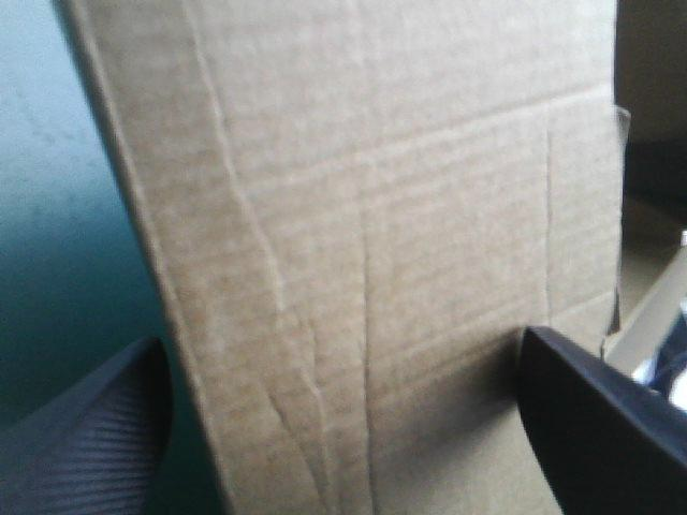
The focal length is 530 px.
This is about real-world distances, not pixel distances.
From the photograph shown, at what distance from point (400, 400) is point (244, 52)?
0.243ft

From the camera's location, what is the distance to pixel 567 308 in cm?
12.7

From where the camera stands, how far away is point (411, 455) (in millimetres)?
115

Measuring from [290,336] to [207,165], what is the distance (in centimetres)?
3.4

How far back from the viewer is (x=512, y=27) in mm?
100

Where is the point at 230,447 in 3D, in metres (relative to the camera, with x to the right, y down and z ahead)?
(-0.019, 0.039, 0.095)

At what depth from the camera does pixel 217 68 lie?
0.078m

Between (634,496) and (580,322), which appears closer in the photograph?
(634,496)

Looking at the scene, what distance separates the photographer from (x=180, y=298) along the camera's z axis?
0.275 ft

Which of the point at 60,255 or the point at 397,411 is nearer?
the point at 397,411

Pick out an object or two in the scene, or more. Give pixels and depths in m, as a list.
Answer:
- wall (377, 215): 0.097 m

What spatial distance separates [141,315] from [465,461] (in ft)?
0.812

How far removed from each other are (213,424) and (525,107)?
0.084 meters

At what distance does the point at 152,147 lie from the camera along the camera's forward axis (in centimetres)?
7.6

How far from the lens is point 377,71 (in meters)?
0.090

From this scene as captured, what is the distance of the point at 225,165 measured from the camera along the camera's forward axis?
0.269ft

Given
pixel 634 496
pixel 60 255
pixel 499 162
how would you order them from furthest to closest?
1. pixel 60 255
2. pixel 499 162
3. pixel 634 496

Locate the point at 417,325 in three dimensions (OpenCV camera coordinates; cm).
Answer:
(1.6, 1.9, 10.7)
